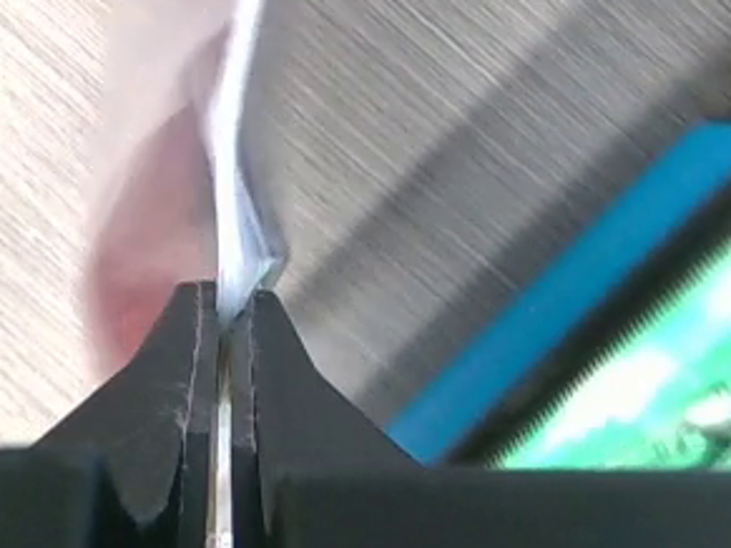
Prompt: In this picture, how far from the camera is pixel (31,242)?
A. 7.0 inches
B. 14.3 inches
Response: B. 14.3 inches

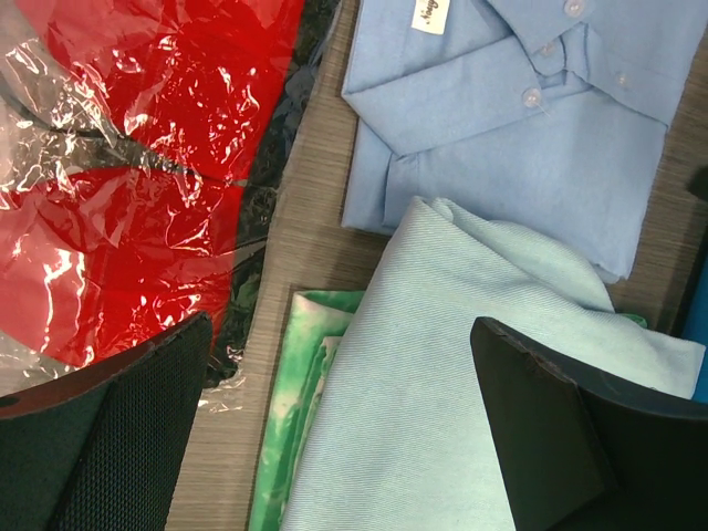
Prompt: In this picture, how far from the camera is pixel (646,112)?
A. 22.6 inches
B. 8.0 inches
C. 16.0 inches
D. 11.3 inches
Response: D. 11.3 inches

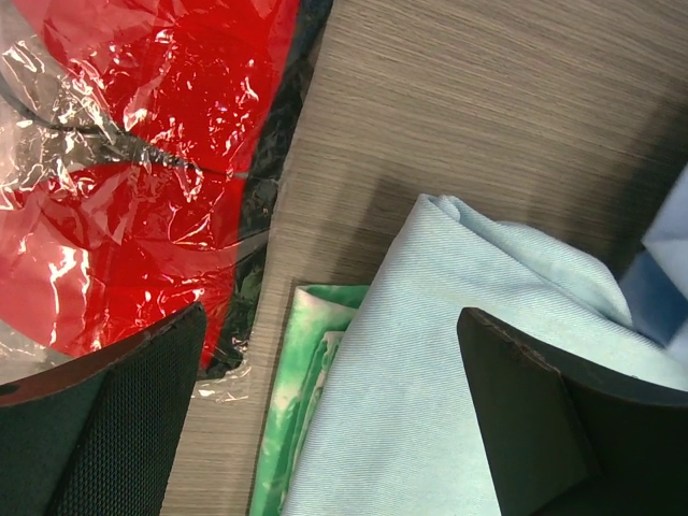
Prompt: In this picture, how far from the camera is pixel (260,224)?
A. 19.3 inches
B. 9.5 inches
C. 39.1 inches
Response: B. 9.5 inches

